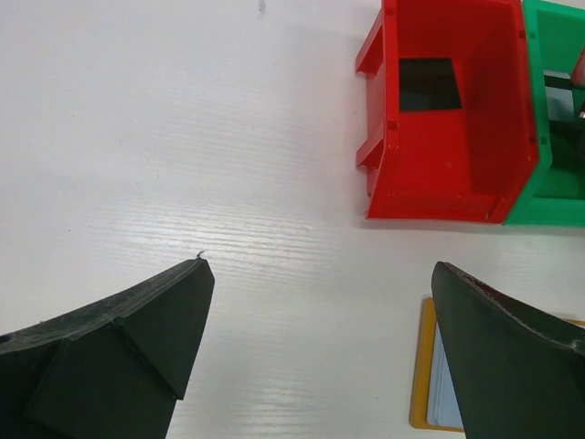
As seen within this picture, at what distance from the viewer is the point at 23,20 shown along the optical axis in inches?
12.71

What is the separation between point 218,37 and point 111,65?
0.09m

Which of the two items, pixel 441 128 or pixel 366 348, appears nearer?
pixel 366 348

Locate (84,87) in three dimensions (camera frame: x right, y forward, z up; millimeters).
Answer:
(-157, 319, 101)

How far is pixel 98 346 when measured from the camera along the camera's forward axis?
0.273 ft

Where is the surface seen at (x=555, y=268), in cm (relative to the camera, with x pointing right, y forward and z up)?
(24.4, 34.2, -4.5)

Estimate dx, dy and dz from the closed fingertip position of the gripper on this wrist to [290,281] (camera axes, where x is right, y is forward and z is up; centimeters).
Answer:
(-1.2, 16.2, -3.0)

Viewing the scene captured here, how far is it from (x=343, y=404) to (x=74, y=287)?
21.3 cm

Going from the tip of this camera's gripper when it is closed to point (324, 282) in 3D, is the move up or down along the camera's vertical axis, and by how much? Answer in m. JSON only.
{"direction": "down", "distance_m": 0.031}

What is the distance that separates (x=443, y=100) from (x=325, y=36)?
12.2 centimetres

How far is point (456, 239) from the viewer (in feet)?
1.10

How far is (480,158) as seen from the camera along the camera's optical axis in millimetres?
331

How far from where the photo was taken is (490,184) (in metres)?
0.32

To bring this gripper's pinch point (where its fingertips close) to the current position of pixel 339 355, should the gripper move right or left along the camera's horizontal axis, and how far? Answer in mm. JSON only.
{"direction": "right", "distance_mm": 26}

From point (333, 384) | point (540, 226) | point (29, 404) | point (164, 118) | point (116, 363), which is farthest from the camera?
point (540, 226)

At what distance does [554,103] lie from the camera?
0.37 metres

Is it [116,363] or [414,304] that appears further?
[414,304]

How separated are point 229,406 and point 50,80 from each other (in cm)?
27.6

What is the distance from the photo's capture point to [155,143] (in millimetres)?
317

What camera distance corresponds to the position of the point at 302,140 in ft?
1.09

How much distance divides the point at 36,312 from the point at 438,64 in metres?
0.38

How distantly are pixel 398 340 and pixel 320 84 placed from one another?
0.23 m

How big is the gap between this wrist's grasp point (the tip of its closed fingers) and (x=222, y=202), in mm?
181

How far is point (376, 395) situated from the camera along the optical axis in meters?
0.30

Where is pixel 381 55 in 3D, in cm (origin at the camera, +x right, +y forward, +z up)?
(7.0, 30.4, 12.8)

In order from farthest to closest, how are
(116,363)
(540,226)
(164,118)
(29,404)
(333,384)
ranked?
(540,226)
(164,118)
(333,384)
(116,363)
(29,404)

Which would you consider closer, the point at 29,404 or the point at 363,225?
the point at 29,404
